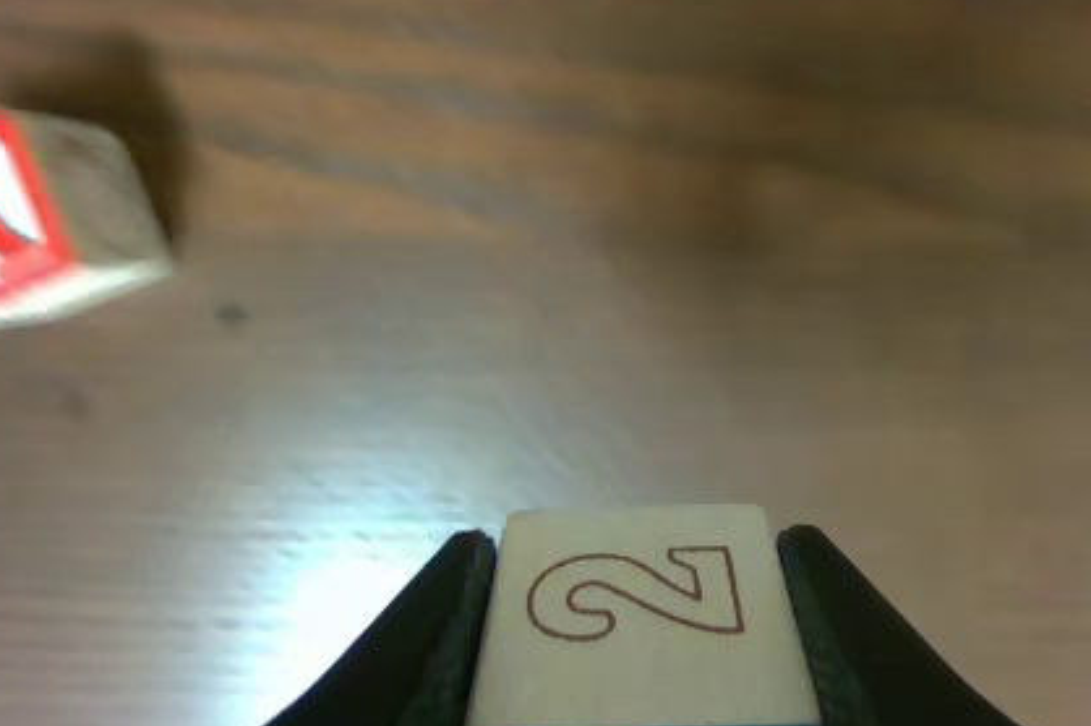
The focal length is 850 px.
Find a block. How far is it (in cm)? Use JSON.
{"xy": [640, 664], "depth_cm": 7.2}
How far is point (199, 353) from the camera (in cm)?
17.2
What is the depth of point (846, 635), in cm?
7.1
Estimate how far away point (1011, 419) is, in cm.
17.3
